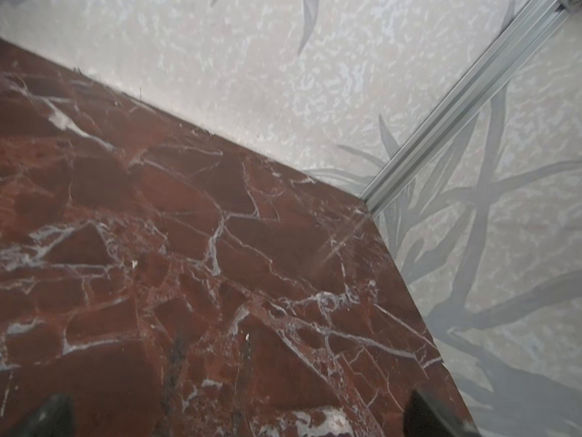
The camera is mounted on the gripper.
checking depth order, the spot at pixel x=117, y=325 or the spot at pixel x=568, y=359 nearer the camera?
The spot at pixel x=117, y=325.
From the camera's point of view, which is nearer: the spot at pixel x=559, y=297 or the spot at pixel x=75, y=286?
The spot at pixel x=75, y=286.
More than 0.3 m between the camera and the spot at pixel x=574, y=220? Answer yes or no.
Yes.
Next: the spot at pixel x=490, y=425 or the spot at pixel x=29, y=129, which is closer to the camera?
The spot at pixel x=29, y=129.
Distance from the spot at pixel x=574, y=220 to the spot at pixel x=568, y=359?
~0.13 m.
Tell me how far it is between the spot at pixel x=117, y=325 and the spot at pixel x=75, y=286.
~0.04 m.
